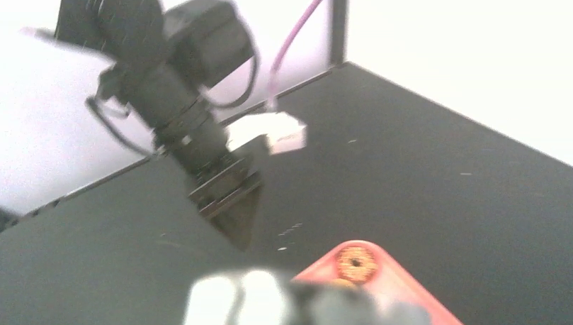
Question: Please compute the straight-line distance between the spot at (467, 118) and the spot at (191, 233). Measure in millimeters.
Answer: About 494 millimeters.

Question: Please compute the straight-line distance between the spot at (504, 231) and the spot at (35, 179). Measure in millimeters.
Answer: About 690 millimeters.

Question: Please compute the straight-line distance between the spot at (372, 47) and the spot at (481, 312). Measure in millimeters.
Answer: About 536 millimeters.

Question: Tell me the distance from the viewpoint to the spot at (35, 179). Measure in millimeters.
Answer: Around 491 millimeters.

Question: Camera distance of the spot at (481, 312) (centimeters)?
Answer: Looks like 31.0 centimeters.

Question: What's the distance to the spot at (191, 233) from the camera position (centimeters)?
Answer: Depth: 40.5 centimeters.

